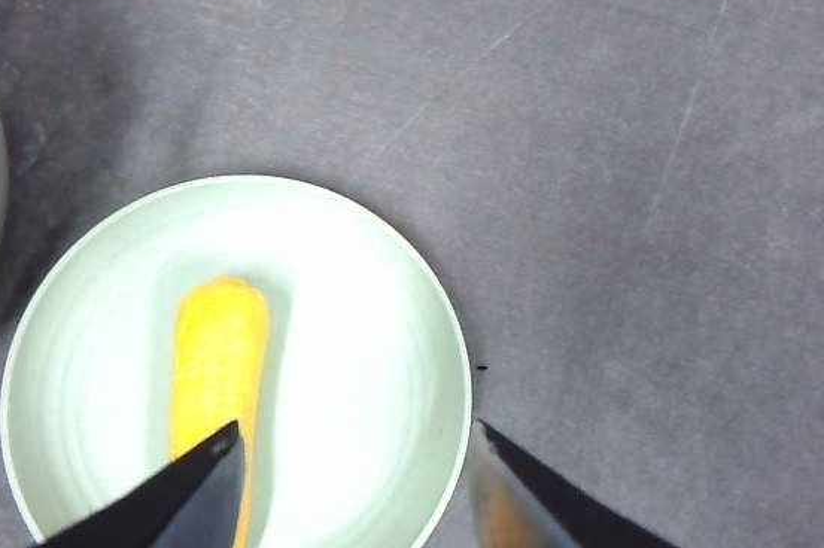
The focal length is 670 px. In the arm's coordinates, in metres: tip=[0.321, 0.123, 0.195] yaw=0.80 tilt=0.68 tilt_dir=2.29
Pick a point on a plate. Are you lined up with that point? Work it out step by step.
Plate: pixel (379, 323)
Spot straight below the gripper: (324, 485)
Error right in the picture ≈ 0.024 m
Error up in the picture ≈ 0.076 m
Picture right, in the arm's axes = (cos(yaw), sin(yaw)) = (cos(0.80), sin(0.80)) = (0.697, 0.717)
Picture up, in the arm's axes = (-sin(yaw), cos(yaw)) = (-0.717, 0.697)
Move = error right * picture right + error up * picture up = 0.024 * (0.697, 0.717) + 0.076 * (-0.717, 0.697) = (-0.038, 0.070) m
New position = tip + move = (0.321, 0.123) + (-0.038, 0.070) = (0.283, 0.193) m
Length of the move = sqrt((-0.038)^2 + 0.070^2) = 0.080 m
Lined up (within 0.02 m)? 0.080 >= 0.02, so no
